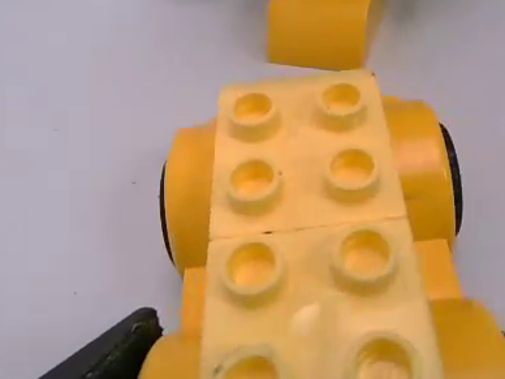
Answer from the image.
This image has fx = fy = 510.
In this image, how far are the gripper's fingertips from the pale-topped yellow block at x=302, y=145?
about 0.037 m

